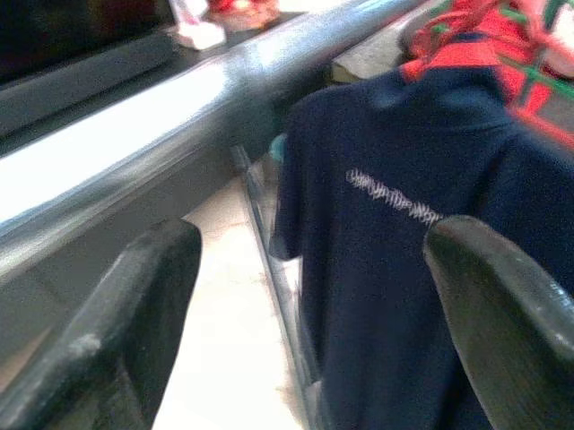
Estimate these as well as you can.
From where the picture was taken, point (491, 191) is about 25.2 centimetres away.
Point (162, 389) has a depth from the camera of 7.5 centimetres.
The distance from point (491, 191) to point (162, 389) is 24.9 centimetres.
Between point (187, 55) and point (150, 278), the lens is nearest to point (150, 278).
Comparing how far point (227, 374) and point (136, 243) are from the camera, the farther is point (227, 374).
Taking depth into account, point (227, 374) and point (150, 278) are 92.0 centimetres apart.
